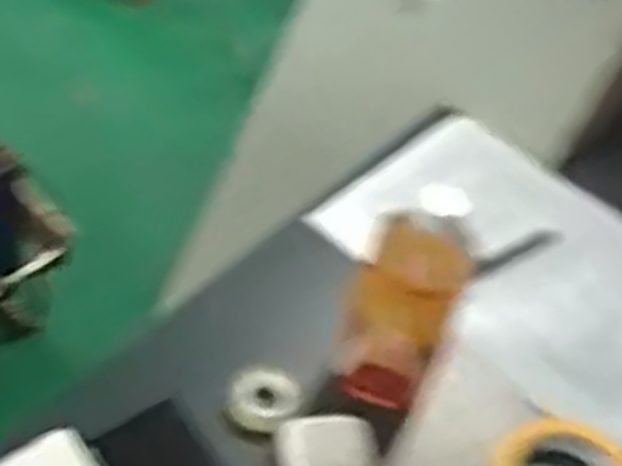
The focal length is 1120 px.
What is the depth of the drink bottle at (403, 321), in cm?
74.0
